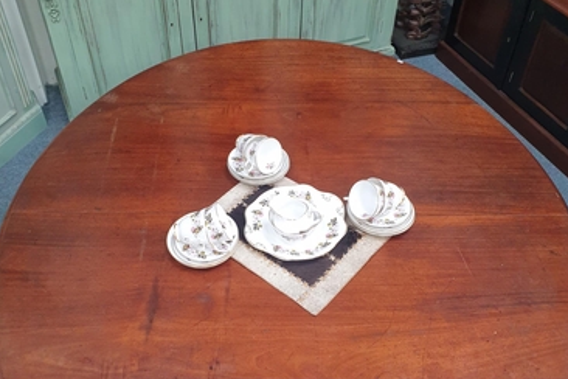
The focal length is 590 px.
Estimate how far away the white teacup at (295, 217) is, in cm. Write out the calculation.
Edge pixels: (268, 217), (321, 217)
Real size ≈ 11.1 cm
Size in pixels = 321 - 268 = 53 px
Distance from the camera = focal length · real size / size in pixels = 590 · 11.1 / 53 = 123.6 cm
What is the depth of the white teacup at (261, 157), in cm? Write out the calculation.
Edge pixels: (234, 149), (283, 149)
Real size ≈ 11.4 cm
Size in pixels = 283 - 234 = 49 px
Distance from the camera = focal length · real size / size in pixels = 590 · 11.4 / 49 = 137.3 cm
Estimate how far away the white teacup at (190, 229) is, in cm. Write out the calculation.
Edge pixels: (191, 212), (191, 248)
Real size ≈ 7.5 cm
Size in pixels = 248 - 212 = 36 px
Distance from the camera = focal length · real size / size in pixels = 590 · 7.5 / 36 = 122.9 cm
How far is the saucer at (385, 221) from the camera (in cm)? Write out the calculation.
Edge pixels: (347, 221), (415, 218)
Real size ≈ 14.6 cm
Size in pixels = √((415 - 347)² + (221 - 218)²) = 68 px
Distance from the camera = focal length · real size / size in pixels = 590 · 14.6 / 68 = 126.7 cm
